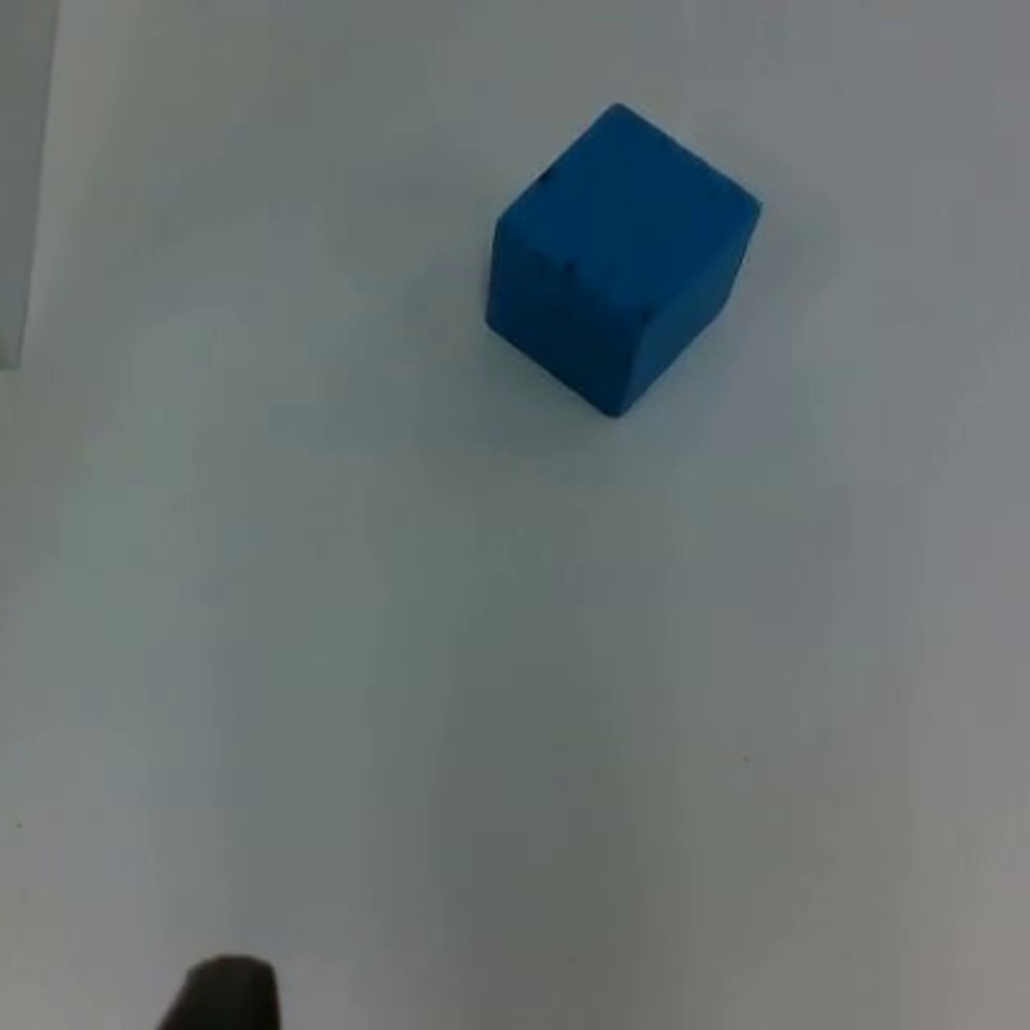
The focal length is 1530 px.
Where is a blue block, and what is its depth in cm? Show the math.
Location: (619, 251)
Edges: (538, 360), (693, 157)
Size in the image = sqrt((693 - 538)^2 + (360 - 157)^2) = 255 px
Physical size ≈ 6.6 cm
Distance = focal length * physical size / size in the image = 1530 * 6.6 / 255 = 39.6 cm
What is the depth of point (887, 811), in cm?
39.7
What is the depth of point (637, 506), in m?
0.429
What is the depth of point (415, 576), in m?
0.423
